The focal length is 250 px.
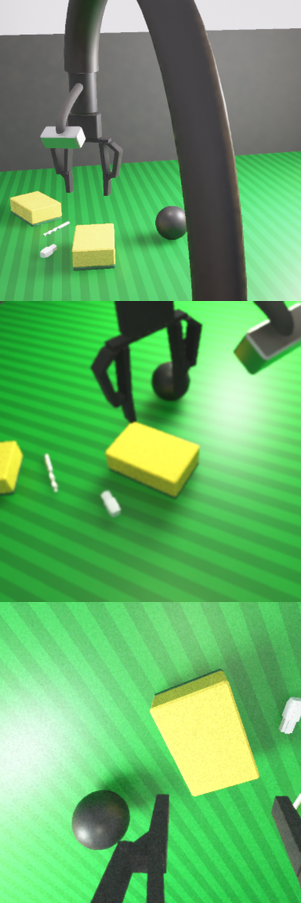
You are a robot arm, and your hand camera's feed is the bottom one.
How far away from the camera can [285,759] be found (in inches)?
11.13

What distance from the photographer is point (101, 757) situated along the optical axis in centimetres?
30.8

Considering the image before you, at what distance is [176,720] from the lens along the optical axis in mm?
227

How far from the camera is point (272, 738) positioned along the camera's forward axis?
0.269m

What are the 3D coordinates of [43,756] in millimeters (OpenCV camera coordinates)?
(-126, 2, 316)

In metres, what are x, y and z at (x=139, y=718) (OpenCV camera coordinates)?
(-0.012, -0.037, 0.273)

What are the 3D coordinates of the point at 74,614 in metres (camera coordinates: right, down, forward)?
(-0.067, -0.123, 0.220)

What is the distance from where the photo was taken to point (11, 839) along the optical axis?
41.3 centimetres

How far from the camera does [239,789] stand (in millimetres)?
314

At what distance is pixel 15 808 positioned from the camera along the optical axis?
0.374 m

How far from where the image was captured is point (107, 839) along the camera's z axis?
0.291 meters

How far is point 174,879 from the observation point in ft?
1.426
